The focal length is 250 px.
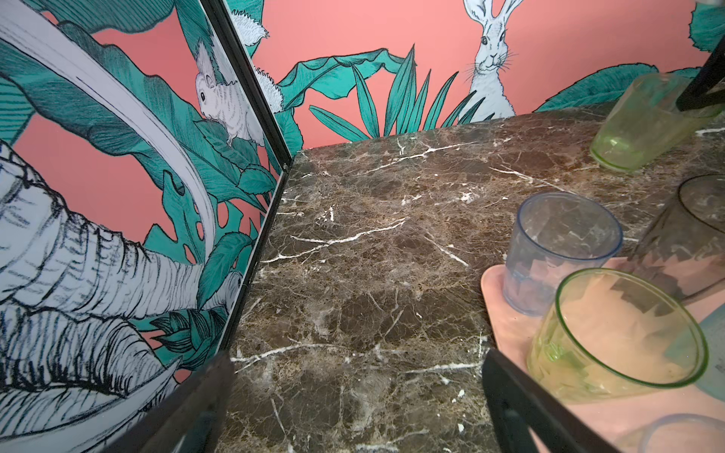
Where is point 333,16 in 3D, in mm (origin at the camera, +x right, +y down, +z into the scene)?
(-42, -383, 516)

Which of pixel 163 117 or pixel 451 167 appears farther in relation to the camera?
pixel 451 167

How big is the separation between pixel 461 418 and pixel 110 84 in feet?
1.807

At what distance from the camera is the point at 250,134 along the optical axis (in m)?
0.611

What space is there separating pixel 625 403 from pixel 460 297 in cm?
17.8

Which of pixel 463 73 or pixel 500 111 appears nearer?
pixel 463 73

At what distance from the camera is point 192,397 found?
7.3 centimetres

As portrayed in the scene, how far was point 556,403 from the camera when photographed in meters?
0.067

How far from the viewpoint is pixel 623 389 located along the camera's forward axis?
17.9 cm

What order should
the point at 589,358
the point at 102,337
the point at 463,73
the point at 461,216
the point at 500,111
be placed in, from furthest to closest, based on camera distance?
the point at 500,111 > the point at 463,73 > the point at 461,216 > the point at 102,337 > the point at 589,358

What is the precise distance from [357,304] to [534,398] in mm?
336

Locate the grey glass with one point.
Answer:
(565, 251)

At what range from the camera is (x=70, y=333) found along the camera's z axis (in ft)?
0.835

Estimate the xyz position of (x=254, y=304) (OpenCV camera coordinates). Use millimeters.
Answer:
(-170, 135, 431)

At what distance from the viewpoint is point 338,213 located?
52.8cm

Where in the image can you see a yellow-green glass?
[613,337]

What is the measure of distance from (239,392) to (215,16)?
2.048 ft

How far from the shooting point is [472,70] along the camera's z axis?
1.866 ft

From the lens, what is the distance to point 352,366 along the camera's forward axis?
0.339m
